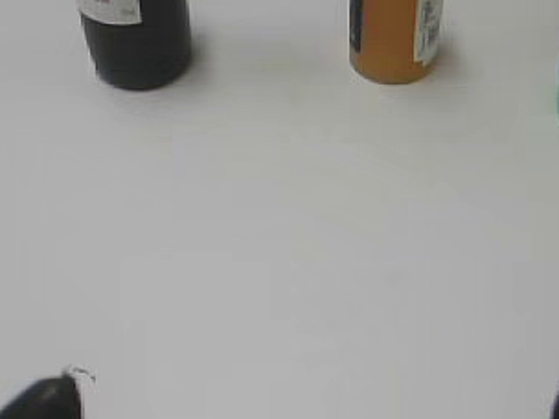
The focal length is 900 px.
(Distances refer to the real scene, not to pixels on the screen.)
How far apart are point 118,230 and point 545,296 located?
0.205 metres

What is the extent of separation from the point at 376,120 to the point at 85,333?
196mm

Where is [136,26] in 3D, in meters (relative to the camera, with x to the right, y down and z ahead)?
(-0.076, -0.098, 0.483)

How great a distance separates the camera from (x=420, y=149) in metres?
0.476

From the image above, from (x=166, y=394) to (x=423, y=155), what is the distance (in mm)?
187

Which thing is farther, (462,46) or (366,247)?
(462,46)

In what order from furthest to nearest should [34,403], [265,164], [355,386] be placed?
1. [265,164]
2. [355,386]
3. [34,403]

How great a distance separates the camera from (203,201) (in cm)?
45.6

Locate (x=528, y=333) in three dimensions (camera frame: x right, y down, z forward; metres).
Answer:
(0.109, 0.054, 0.392)

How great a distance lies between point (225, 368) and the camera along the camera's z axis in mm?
389

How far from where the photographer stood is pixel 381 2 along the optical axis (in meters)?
0.473

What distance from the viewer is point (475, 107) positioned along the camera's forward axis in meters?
0.497

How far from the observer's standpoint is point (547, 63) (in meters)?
0.521

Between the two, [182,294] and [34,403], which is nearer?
[34,403]

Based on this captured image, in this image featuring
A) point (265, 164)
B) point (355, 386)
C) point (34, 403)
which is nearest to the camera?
point (34, 403)

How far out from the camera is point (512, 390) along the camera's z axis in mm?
374

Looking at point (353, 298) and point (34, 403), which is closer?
point (34, 403)

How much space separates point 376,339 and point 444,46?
0.709ft

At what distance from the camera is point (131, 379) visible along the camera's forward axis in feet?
1.270

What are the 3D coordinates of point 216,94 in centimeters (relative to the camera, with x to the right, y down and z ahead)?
(-3.6, -6.5, 51.2)

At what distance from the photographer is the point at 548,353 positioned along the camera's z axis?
0.385 metres

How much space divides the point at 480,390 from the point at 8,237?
234 millimetres

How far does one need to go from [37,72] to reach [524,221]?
28.7 centimetres
